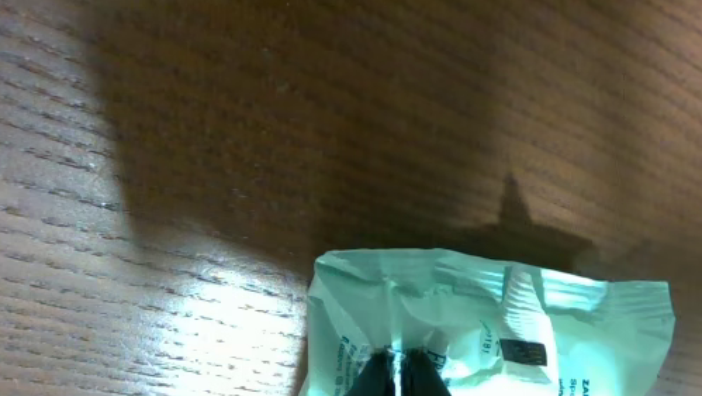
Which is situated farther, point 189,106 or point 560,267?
point 560,267

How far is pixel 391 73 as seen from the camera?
81mm

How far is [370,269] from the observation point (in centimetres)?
9.3

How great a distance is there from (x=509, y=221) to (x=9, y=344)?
4.02 inches

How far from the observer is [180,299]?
93mm

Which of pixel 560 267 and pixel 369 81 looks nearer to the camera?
pixel 369 81

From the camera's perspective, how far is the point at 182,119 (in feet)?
0.26

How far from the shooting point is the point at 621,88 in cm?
9.0

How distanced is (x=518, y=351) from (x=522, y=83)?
0.06 m

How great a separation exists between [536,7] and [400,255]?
5.4 cm

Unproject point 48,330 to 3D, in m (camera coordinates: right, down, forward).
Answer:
(-0.057, 0.025, 0.091)

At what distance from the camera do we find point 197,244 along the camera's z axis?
0.09 metres

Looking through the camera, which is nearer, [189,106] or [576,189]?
[189,106]

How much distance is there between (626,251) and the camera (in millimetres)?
109

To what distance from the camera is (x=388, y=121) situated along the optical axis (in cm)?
8.5

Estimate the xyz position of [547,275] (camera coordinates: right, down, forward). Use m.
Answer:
(0.045, 0.018, 0.101)

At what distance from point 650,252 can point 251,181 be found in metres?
0.10

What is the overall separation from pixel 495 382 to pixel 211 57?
0.08m

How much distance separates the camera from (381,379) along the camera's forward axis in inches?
3.06

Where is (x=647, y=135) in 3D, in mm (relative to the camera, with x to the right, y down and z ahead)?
(66, -14, 96)

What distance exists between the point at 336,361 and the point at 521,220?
1.99 inches
